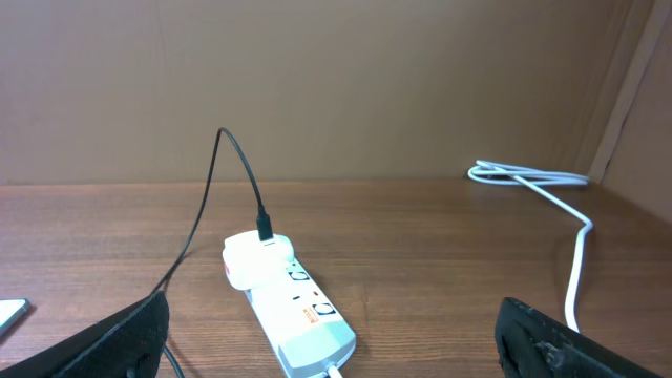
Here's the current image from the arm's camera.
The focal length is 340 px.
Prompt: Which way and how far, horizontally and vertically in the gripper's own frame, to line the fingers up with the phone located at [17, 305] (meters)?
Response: The alignment correction needed for the phone located at [17, 305] in the gripper frame is 0.318 metres left and 0.177 metres down.

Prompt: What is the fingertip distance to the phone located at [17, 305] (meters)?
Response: The gap between the jaw tips and the phone located at [17, 305] is about 0.408 metres.

